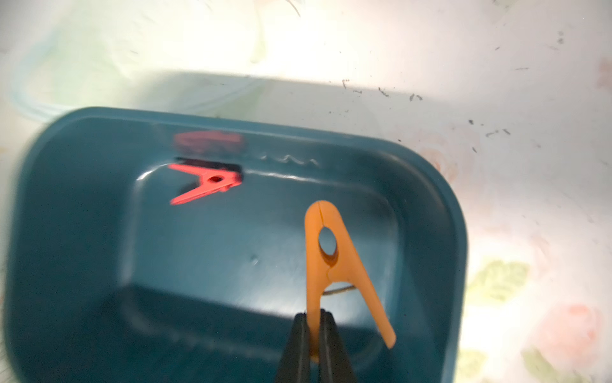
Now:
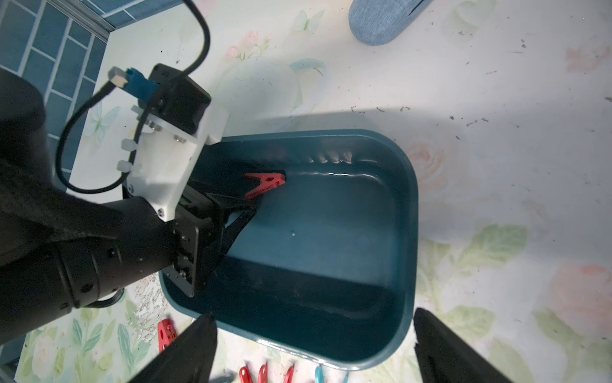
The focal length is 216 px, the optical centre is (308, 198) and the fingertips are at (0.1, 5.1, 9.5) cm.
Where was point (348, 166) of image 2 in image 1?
[338, 174]
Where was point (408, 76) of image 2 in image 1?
[423, 50]
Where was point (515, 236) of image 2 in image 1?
[518, 273]
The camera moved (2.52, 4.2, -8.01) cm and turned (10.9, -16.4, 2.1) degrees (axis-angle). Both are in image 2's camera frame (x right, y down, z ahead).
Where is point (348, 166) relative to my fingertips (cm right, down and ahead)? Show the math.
Match in image 1: (338, 174)
Lens distortion: small
Corrected for the turn = (338, 174) rotated by (-10.9, 16.4, -2.1) degrees = (405, 213)
Shift in x = 405 - 348 = 57 px
Pixels from centre = 405 - 308 = 97 px
Depth = (focal length × move right - pixels from centre × move ahead) / shift = (216 × 2.52 - 97 × (-8.01)) / 57 = (544.32 - (-776.97)) / 57 = 1321.29 / 57 = 23.2 cm
Right of the camera ≈ 4.3 cm
Down from the camera ≈ -3.2 cm
Offset = (right, down, depth) - fingertips = (4.3, -3.2, 23.2) - (0.1, 5.1, 9.5) = (4.2, -8.3, 13.7) cm
If I closed now, would that point be between the fingertips? no
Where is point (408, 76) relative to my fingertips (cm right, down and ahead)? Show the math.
Match in image 1: (423, 50)
Lens distortion: small
Corrected for the turn = (423, 50) rotated by (-10.9, 16.4, -2.1) degrees = (492, 76)
Shift in x = 492 - 408 = 84 px
Pixels from centre = 492 - 308 = 184 px
Depth = (focal length × move right - pixels from centre × move ahead) / shift = (216 × 2.52 - 184 × (-8.01)) / 84 = (544.32 - (-1473.84)) / 84 = 2018.16 / 84 = 24.0 cm
Right of the camera ≈ 11.1 cm
Down from the camera ≈ -12.7 cm
Offset = (right, down, depth) - fingertips = (11.1, -12.7, 24.0) - (0.1, 5.1, 9.5) = (11.0, -17.8, 14.5) cm
If I closed now, would that point be between the fingertips? no
